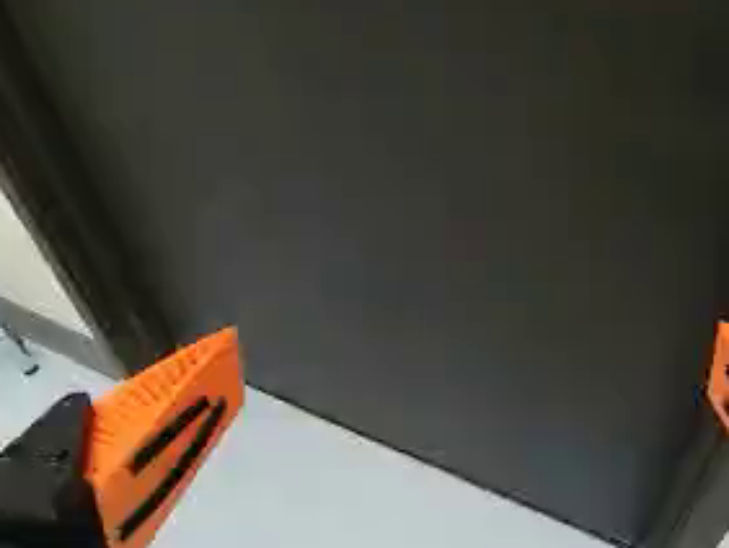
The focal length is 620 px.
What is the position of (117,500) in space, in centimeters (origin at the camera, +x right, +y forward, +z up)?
(-4.9, 13.9, -4.5)

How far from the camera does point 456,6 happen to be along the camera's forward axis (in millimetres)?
456

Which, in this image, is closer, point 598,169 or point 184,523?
point 598,169

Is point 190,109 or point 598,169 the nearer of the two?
point 598,169

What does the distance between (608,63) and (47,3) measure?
25.12 inches

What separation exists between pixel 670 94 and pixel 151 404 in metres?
0.408

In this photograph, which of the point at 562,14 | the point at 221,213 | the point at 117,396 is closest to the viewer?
the point at 117,396

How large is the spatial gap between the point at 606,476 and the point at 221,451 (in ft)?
2.213

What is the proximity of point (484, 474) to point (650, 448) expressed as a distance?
1.083 feet

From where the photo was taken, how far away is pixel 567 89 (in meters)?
0.454

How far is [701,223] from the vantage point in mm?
468

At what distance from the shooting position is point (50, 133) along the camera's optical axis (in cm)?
90.9

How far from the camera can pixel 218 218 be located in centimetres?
85.6

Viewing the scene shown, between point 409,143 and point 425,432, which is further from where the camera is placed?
point 425,432

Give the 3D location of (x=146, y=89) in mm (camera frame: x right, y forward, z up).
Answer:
(-250, 743, 218)

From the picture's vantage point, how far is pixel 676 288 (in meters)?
0.528

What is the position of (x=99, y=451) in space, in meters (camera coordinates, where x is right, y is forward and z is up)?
(-0.053, 0.141, -0.035)

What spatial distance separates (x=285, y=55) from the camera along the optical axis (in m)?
0.586

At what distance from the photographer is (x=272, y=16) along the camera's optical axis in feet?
1.842

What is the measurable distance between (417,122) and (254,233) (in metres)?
0.349

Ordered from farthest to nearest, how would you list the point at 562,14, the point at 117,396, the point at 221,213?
1. the point at 221,213
2. the point at 562,14
3. the point at 117,396

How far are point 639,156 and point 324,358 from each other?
638 mm

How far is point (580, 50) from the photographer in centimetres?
42.7
